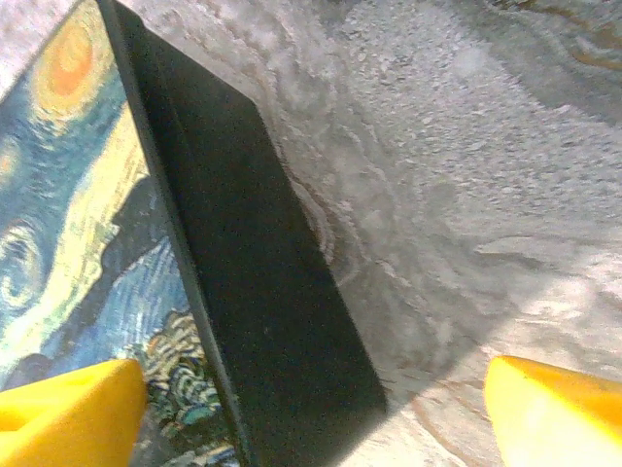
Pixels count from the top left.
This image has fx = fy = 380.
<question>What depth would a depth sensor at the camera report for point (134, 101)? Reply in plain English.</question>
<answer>The camera sees point (134, 101) at a depth of 108 mm.</answer>
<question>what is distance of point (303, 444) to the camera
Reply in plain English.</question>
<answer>Measured from the camera, point (303, 444) is 93 mm away.</answer>
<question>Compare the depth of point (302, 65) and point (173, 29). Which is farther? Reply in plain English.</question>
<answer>Between point (302, 65) and point (173, 29), the more distant from the lens is point (173, 29).</answer>
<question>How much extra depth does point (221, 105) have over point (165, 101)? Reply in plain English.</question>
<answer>The difference in camera distance, point (221, 105) minus point (165, 101), is 34 mm.</answer>
